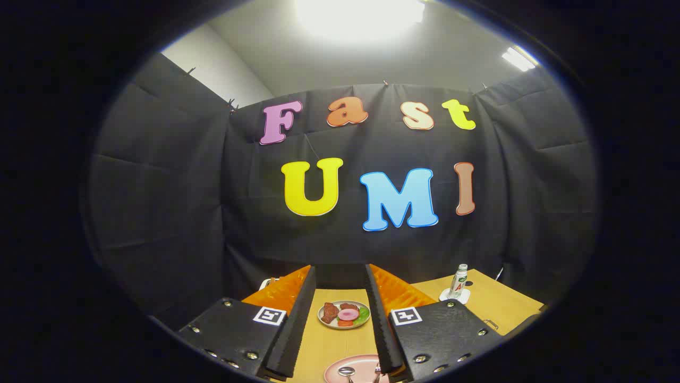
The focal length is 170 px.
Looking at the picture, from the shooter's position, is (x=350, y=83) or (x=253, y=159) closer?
(x=253, y=159)

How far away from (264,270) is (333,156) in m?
0.75

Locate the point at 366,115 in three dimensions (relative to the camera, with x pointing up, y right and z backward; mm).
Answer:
(492, 118, -798)

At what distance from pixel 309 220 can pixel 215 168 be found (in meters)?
0.63

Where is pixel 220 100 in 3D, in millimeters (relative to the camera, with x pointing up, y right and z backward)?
(711, -778, -711)

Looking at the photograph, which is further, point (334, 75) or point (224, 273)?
point (334, 75)

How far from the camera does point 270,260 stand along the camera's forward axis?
772 millimetres

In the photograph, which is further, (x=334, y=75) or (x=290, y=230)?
(x=334, y=75)

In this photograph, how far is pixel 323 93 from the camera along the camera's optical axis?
0.83 metres

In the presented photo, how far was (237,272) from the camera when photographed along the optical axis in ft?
2.44

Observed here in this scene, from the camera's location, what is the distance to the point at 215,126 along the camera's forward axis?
0.73 meters

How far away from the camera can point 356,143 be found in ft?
2.58

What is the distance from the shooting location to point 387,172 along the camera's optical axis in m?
0.77

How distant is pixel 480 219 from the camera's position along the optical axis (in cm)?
73.4

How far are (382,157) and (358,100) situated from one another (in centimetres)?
41.0

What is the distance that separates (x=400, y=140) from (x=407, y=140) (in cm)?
3.6

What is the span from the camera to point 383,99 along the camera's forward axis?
797 millimetres

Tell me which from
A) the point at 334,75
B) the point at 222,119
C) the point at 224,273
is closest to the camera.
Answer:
the point at 224,273

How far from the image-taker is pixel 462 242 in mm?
738

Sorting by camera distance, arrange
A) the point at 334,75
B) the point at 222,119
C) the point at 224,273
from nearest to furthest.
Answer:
1. the point at 224,273
2. the point at 222,119
3. the point at 334,75

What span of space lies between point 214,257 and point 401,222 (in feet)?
3.09

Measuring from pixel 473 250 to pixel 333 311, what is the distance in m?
0.80

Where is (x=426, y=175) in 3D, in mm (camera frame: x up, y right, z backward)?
(126, 393, -756)
